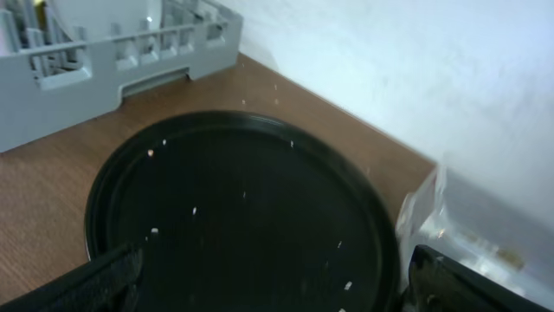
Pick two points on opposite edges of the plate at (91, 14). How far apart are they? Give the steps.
True size ≈ 16.6 cm
Edges: (56, 20), (160, 20)
Size in the image = 160 − 56 = 104 px
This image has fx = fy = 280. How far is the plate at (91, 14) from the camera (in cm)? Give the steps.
Depth = focal length × true size / size in the image = 280 × 16.6 / 104 = 44.7 cm
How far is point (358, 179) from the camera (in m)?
0.430
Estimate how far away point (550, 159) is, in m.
0.508
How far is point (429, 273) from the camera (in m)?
0.083
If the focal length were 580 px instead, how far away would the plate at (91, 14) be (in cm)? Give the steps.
Depth = focal length × true size / size in the image = 580 × 16.6 / 104 = 92.6 cm
